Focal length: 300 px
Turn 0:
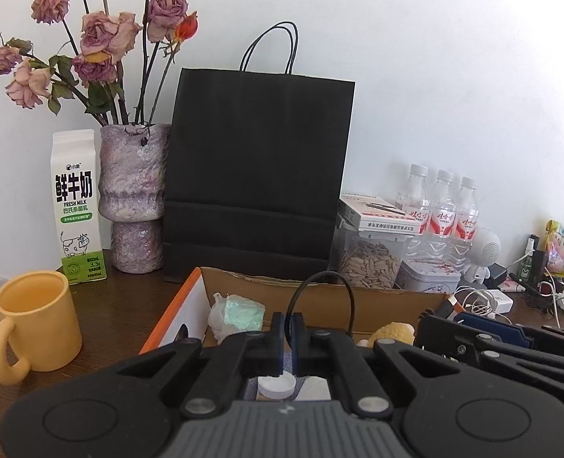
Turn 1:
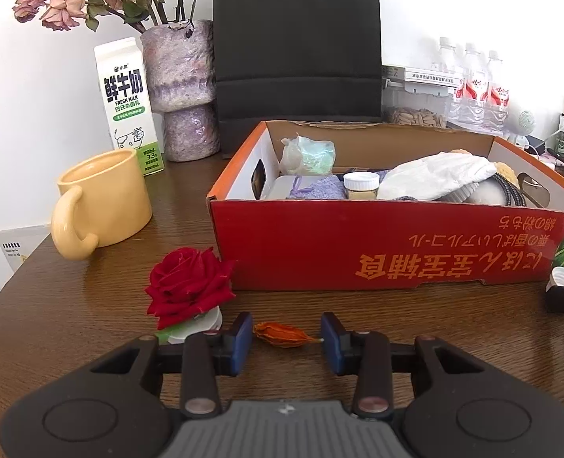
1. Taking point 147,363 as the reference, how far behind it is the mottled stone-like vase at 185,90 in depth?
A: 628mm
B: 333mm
B
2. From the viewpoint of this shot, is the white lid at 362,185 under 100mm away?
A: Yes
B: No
B
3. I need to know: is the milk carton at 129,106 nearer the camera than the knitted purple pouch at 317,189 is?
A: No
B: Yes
A
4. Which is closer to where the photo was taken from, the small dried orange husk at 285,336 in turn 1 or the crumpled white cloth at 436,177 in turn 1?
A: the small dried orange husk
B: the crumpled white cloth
A
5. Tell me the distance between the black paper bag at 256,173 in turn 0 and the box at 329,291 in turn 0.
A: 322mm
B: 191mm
B
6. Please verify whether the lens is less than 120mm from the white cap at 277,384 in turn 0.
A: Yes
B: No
B
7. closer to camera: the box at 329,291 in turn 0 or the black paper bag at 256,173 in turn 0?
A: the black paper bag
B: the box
B
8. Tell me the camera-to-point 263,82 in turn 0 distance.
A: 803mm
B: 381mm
B
